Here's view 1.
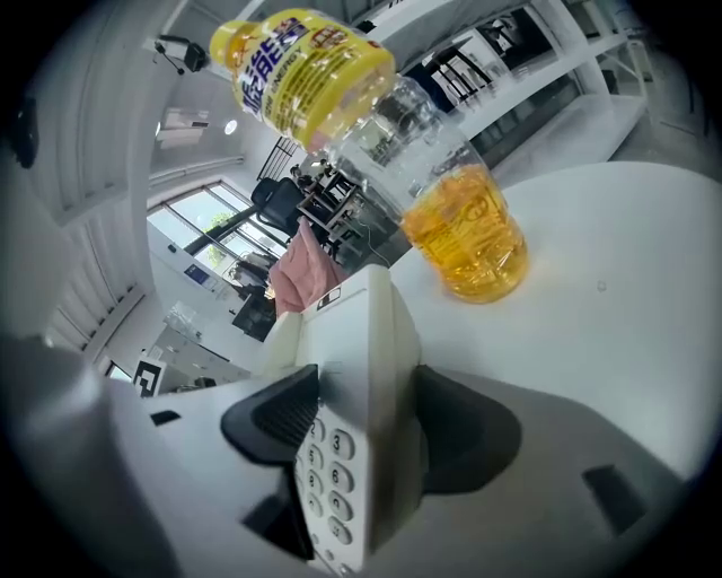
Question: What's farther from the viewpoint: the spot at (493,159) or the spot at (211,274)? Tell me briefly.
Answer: Probably the spot at (211,274).

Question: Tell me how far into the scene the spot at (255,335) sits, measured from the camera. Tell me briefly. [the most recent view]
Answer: Depth: 2.60 meters.

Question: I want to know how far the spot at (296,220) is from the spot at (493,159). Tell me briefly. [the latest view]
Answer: Roughly 1.75 meters.

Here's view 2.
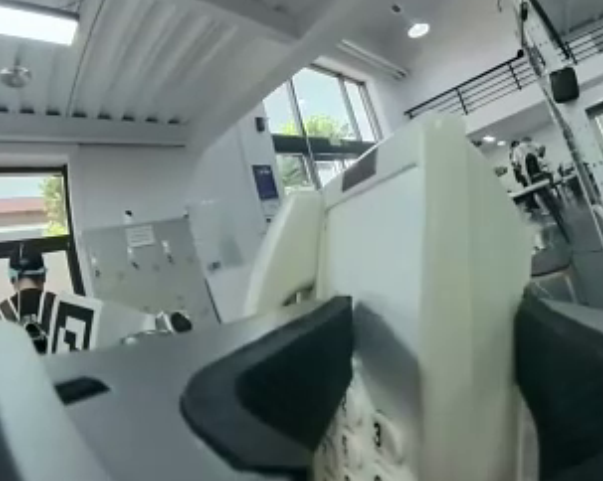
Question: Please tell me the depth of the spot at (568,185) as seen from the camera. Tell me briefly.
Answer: Roughly 4.25 meters.

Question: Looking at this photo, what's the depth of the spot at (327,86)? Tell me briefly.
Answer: Close to 5.85 meters.

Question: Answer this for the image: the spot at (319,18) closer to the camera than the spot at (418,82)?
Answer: yes

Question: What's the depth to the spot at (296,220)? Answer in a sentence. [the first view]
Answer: It's about 1.60 meters away.

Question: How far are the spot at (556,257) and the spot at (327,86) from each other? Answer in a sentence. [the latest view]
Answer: My estimate is 5.71 meters.

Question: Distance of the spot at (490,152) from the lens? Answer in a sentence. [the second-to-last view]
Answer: The depth is 0.81 meters.

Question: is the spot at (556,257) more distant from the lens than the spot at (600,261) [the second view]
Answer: no

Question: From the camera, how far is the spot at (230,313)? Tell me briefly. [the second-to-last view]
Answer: Somewhere near 2.64 meters.

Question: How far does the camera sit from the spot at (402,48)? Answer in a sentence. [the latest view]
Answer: The spot at (402,48) sits about 6.21 meters away.

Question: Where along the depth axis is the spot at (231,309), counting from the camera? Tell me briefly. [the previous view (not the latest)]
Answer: 2.70 meters from the camera.

